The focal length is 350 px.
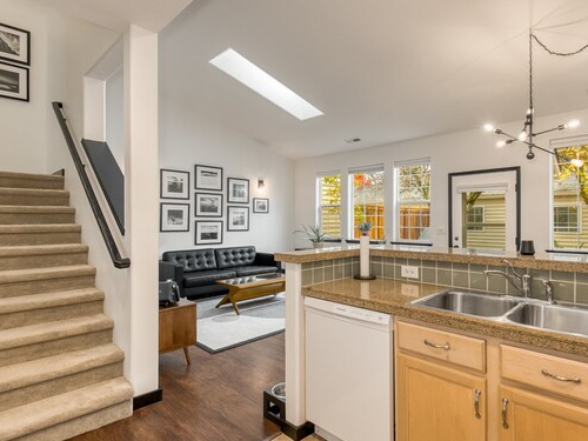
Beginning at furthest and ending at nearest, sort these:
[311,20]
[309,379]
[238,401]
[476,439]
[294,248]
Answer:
[294,248], [311,20], [238,401], [309,379], [476,439]

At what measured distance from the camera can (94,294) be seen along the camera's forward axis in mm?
2839

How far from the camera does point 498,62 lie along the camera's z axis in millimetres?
3722

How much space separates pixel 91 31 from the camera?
3.43 meters

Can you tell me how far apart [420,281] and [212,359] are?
2.16 m

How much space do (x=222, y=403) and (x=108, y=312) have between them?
1.12m

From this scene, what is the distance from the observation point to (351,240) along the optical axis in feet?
23.4

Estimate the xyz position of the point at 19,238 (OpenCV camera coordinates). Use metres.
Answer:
(-2.31, 0.15, 3.19)

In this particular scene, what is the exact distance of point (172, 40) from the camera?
4.85m

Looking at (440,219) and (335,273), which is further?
(440,219)

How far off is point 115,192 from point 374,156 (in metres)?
4.96

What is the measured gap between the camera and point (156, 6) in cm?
232

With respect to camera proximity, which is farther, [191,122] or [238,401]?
[191,122]

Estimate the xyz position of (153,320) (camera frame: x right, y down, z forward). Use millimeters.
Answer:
(-984, 707, 2592)

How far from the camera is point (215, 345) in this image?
12.2 feet

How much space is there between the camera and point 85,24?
3.61 m

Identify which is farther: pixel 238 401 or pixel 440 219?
pixel 440 219

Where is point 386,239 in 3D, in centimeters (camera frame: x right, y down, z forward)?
(177, 35, 655)

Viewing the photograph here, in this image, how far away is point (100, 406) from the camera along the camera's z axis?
90.6 inches

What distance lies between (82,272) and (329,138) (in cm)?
479

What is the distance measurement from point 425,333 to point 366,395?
19.3 inches

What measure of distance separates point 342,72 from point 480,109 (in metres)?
2.04

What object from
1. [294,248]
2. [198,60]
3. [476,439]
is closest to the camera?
[476,439]
